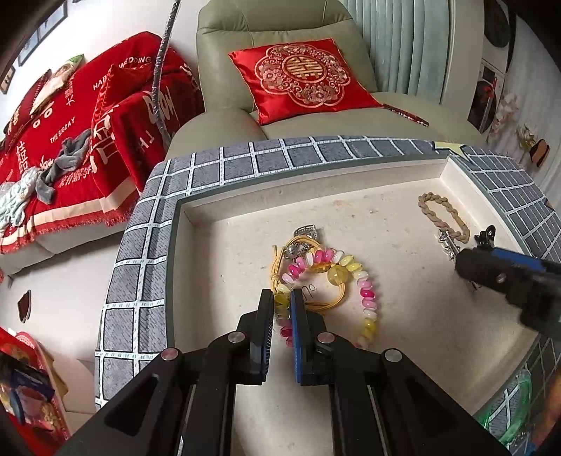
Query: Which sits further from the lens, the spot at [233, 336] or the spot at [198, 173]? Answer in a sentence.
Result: The spot at [198, 173] sits farther back.
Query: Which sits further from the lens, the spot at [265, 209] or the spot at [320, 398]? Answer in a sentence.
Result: The spot at [265, 209] sits farther back.
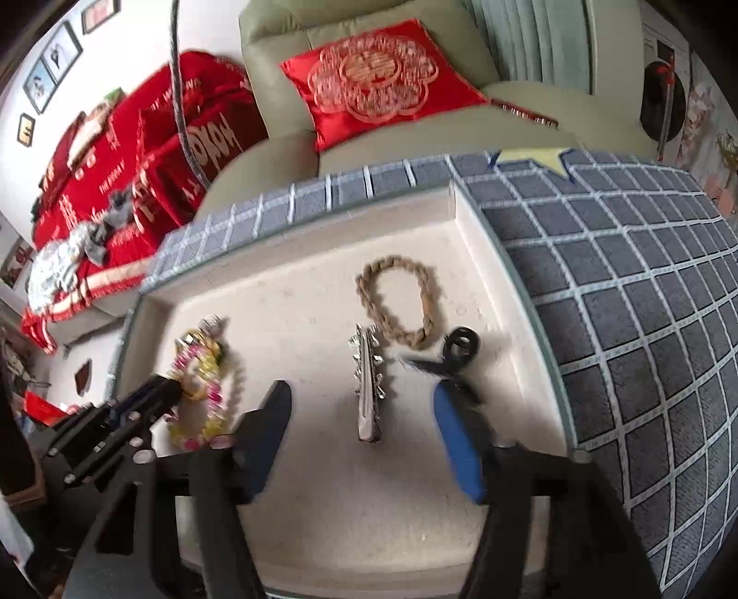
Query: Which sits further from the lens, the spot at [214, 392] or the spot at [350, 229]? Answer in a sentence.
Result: The spot at [350, 229] sits farther back.
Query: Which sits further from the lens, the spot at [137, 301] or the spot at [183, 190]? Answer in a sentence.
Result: The spot at [183, 190] sits farther back.
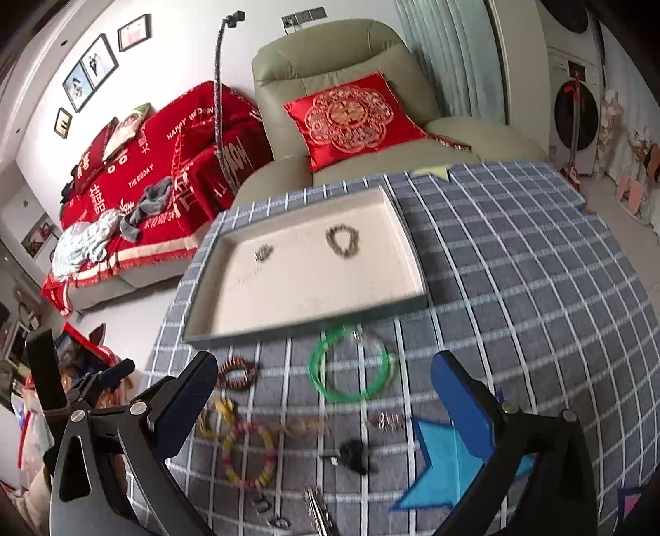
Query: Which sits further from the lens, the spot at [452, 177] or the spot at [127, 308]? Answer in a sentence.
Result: The spot at [127, 308] sits farther back.
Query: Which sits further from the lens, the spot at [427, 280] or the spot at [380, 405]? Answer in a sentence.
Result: The spot at [427, 280] sits farther back.
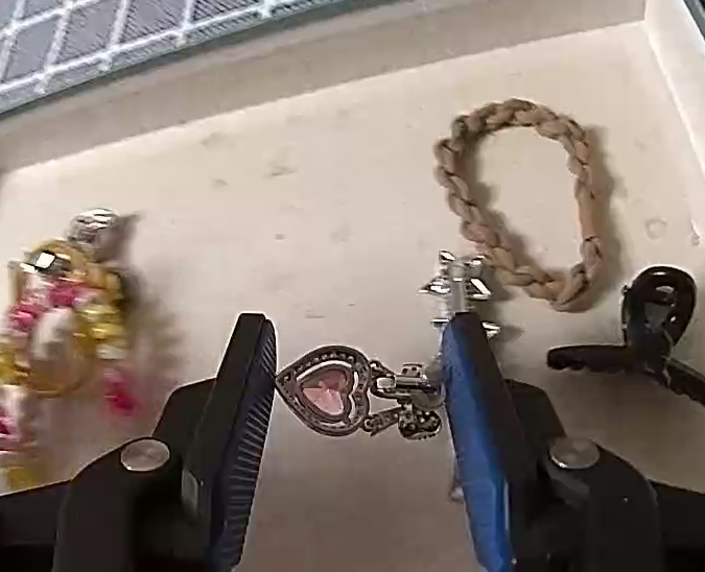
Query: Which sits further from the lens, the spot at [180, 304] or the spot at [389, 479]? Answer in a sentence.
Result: The spot at [180, 304] sits farther back.
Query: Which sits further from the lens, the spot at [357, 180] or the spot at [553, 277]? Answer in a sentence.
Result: The spot at [357, 180] sits farther back.
